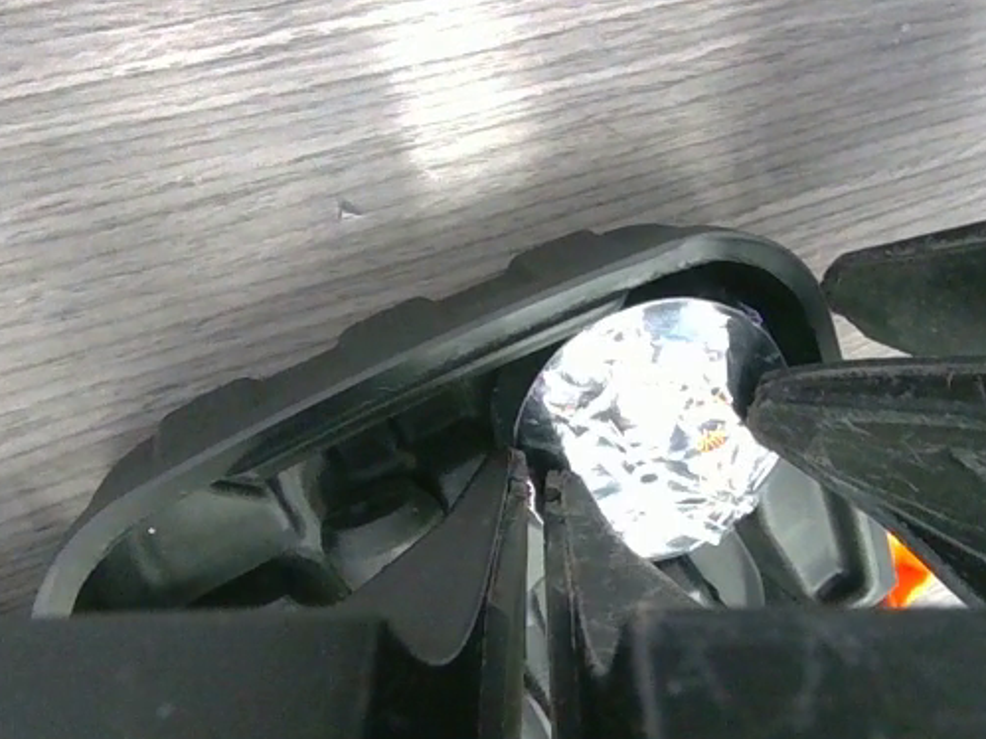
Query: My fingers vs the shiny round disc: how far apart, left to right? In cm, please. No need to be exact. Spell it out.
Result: right by two centimetres
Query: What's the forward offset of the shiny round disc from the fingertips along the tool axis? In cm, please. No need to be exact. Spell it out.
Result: one centimetre
